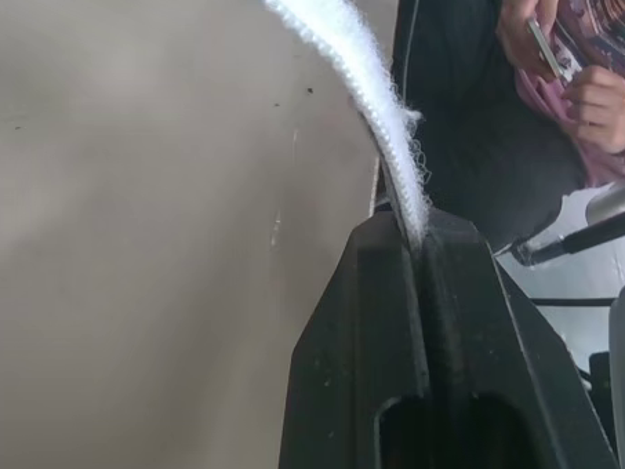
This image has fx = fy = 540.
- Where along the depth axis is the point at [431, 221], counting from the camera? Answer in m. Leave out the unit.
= 0.079
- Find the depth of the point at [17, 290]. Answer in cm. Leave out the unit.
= 11.2
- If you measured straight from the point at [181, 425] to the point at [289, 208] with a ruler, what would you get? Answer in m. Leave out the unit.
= 0.067
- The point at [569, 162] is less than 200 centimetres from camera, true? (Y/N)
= Y
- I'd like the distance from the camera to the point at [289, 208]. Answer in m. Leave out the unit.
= 0.160
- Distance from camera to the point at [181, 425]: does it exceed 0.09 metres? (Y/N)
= Y
